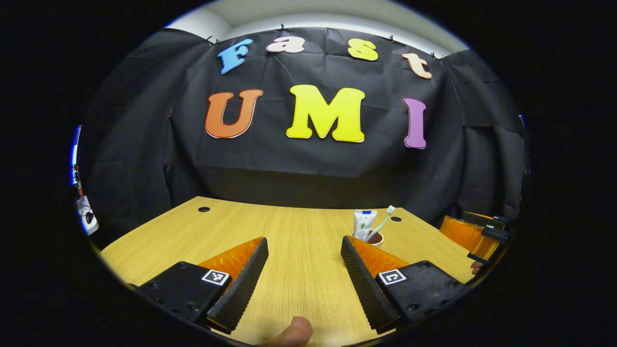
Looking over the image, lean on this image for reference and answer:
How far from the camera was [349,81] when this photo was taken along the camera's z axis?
52.9cm

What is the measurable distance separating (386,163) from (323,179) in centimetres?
29.0

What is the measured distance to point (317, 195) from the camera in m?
0.618

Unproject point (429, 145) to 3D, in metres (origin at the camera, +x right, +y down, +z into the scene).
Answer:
(0.598, -0.178, 0.558)

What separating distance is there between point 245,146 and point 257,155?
0.222 feet

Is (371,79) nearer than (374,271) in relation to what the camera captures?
No

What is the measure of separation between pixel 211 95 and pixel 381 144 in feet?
2.655

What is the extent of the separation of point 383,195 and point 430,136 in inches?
16.40

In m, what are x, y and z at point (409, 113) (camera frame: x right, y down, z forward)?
(0.478, -0.343, 0.539)

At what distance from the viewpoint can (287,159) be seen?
582 millimetres

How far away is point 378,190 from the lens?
0.636 m

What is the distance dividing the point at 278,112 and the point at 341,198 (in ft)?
1.556

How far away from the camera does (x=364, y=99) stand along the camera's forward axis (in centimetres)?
54.4

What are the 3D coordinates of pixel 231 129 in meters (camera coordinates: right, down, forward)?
(-0.311, -0.229, 0.559)

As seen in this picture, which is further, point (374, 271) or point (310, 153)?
point (310, 153)

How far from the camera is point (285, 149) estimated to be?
57.7 centimetres

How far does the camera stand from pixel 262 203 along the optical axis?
61.2 centimetres

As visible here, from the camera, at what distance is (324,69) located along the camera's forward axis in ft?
1.689

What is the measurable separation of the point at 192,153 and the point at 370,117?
803 mm

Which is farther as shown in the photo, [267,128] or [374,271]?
[267,128]

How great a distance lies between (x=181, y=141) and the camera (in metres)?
0.530
